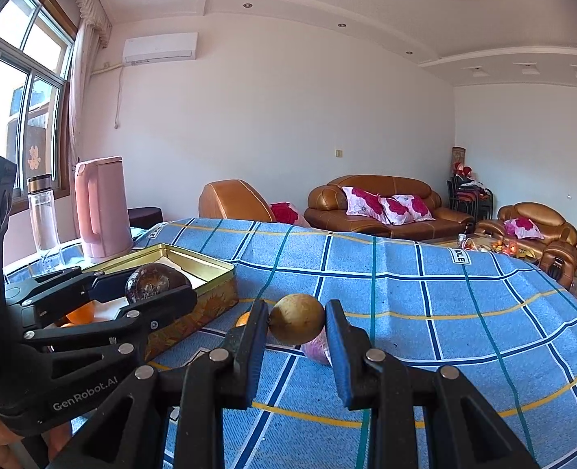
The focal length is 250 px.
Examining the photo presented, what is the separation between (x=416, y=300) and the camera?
29.7 cm

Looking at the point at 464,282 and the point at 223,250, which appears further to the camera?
the point at 223,250

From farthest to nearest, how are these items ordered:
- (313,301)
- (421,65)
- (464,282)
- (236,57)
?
1. (421,65)
2. (236,57)
3. (464,282)
4. (313,301)

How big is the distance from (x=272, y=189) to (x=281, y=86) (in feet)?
3.85

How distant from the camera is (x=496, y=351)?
0.18m

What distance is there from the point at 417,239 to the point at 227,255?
2.32 meters

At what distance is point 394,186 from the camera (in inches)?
113.98

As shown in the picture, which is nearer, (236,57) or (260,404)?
(260,404)

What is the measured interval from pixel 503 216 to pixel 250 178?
3387mm

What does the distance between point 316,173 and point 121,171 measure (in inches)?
98.83

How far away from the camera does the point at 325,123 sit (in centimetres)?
269.1

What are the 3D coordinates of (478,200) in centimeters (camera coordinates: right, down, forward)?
(274.4, -51.9, 282.6)

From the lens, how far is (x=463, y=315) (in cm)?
25.2

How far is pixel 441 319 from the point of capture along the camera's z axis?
258 millimetres

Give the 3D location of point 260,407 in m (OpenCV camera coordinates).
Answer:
(-0.024, 0.139, 0.165)

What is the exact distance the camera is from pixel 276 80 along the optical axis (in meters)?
2.36

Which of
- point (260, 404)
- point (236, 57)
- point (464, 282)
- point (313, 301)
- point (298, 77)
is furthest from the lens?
point (298, 77)

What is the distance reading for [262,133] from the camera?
2485 mm

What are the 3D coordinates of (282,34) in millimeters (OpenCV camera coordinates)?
(-89, -2307, 2204)

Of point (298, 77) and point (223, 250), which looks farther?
point (298, 77)

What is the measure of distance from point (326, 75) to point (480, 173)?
2.89 metres

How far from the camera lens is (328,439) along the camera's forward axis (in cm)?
13.4

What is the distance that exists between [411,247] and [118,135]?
267.6cm
